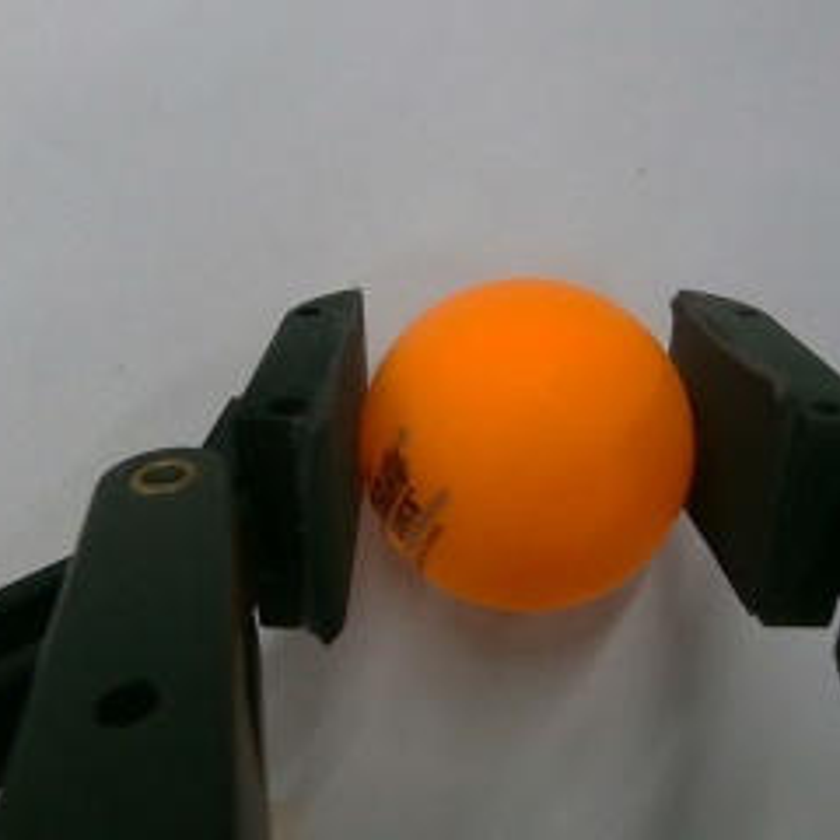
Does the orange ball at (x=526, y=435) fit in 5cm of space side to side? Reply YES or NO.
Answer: YES
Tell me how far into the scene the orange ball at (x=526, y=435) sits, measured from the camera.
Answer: 0.077m
